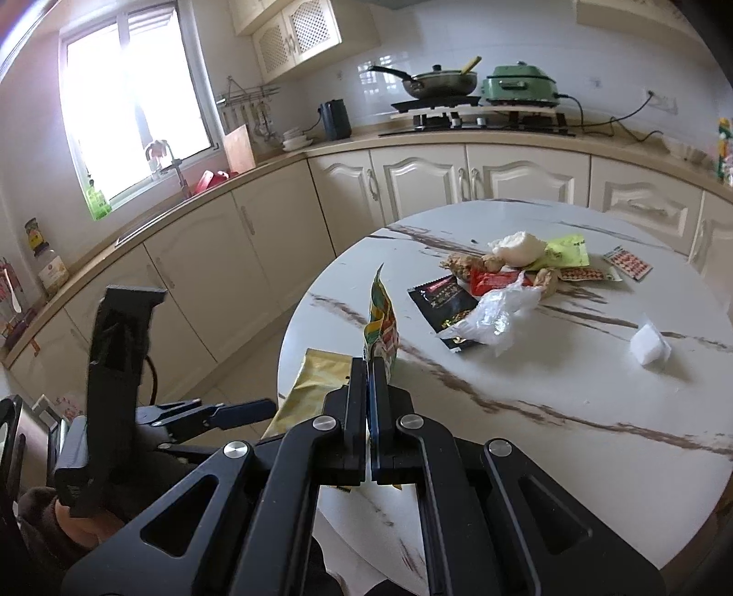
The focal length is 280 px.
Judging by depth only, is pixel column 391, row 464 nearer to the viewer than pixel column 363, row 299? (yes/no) yes
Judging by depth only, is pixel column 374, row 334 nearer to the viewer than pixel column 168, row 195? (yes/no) yes
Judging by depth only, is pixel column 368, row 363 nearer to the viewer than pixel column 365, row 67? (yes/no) yes
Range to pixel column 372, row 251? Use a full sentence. From the look of it, pixel column 372, row 251 is 0.379 m from the camera.
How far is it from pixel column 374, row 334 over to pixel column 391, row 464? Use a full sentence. The distance from pixel column 374, row 334 to pixel column 391, row 464 is 0.081 m.
